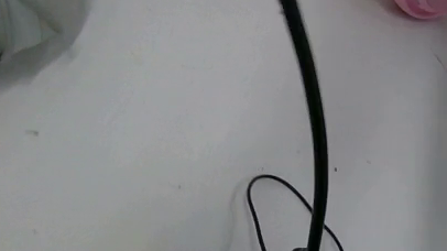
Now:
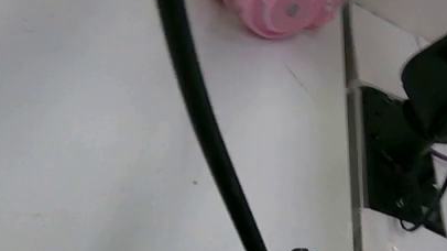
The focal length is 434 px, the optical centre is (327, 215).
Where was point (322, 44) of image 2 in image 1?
out of view
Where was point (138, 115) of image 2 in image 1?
[281, 89]
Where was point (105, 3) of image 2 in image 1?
out of view
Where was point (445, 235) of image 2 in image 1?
out of view
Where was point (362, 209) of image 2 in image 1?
out of view
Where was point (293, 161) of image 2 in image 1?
[436, 156]
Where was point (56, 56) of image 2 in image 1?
[207, 21]
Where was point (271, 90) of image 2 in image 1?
[416, 76]
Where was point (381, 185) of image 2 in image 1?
out of view
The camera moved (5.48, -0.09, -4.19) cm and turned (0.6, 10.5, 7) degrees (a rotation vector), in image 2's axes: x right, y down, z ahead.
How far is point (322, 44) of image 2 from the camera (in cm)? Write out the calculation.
Same point in image 1: out of view, so can't triangulate
Depth by eye ≈ 59.1 cm
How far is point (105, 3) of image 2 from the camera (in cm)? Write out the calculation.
Same point in image 1: out of view, so can't triangulate
Depth by eye ≈ 42.7 cm
